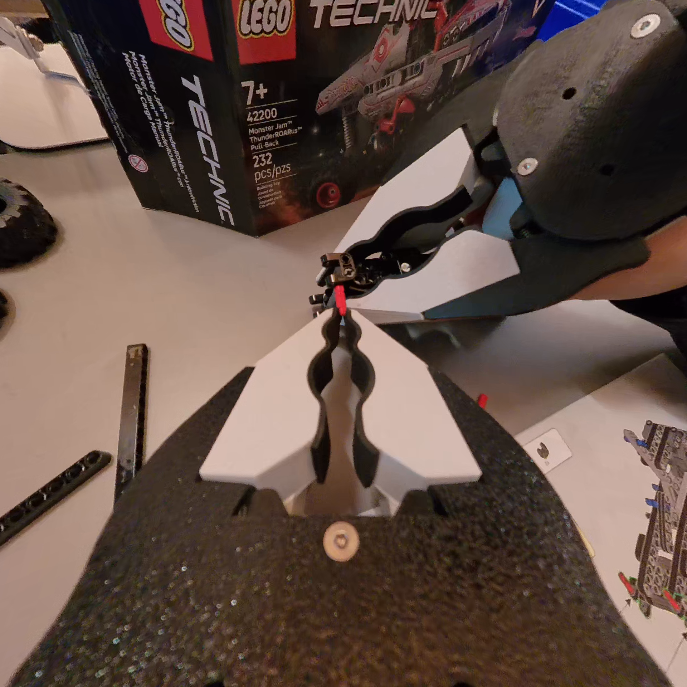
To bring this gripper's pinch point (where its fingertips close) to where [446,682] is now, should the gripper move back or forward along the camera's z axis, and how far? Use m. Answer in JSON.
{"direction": "back", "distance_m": 0.116}

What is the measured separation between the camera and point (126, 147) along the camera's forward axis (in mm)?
182

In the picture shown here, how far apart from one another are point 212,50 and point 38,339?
17.8 cm

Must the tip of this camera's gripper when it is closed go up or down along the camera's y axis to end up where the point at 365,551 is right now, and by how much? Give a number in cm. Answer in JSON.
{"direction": "down", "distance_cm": 5.0}

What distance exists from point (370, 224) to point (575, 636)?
5.76 inches

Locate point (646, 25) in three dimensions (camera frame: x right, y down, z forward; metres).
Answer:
(0.089, -0.093, 0.085)

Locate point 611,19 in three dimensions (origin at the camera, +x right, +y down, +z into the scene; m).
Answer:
(0.083, -0.100, 0.089)

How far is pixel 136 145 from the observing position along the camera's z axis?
179mm

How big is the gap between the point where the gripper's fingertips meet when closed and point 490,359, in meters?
0.117

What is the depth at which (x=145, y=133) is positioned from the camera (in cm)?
17.1

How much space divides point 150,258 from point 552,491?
0.245 meters

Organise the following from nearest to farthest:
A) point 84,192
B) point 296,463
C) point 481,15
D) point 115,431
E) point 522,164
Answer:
point 296,463 → point 522,164 → point 115,431 → point 481,15 → point 84,192

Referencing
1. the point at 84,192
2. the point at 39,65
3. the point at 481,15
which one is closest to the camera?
the point at 481,15

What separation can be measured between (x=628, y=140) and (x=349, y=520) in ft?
0.428

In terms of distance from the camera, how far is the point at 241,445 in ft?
0.232

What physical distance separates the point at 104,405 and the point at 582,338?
32.1 cm

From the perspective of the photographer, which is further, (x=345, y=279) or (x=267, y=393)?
(x=345, y=279)

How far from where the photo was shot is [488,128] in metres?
0.113

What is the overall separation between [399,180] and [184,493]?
0.145 m

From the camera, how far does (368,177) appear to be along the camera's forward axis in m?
0.243

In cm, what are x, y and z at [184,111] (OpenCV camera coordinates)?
(-8.5, -12.5, 15.5)

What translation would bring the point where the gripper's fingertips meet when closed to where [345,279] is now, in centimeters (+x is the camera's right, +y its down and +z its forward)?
(0.1, -1.8, -0.6)

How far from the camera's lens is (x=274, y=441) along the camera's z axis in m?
0.072

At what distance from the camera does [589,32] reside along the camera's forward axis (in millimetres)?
92

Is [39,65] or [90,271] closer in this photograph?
[90,271]

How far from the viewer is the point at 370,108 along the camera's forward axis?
192 mm
